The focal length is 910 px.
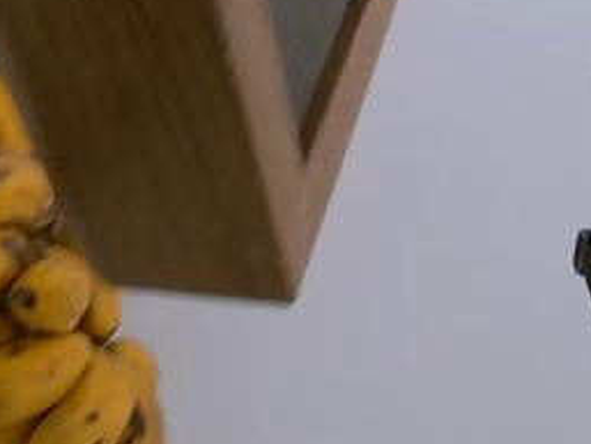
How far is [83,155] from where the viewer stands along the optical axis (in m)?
0.10

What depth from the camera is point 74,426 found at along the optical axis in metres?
0.42

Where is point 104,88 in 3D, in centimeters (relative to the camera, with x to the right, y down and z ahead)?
(-2.0, -1.4, 9.1)

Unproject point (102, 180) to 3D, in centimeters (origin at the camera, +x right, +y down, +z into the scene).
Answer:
(-2.2, -0.5, 10.0)

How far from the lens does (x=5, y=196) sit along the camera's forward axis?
1.309 feet

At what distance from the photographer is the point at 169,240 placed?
0.350ft

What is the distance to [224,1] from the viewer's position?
8.3cm

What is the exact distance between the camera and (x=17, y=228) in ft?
1.38

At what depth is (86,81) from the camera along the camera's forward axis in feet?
0.30

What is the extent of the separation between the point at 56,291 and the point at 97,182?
32.6 centimetres

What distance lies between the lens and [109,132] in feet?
0.31

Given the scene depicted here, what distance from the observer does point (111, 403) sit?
0.44 meters

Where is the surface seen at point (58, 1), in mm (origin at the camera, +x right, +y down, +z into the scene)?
(-22, -21, 83)
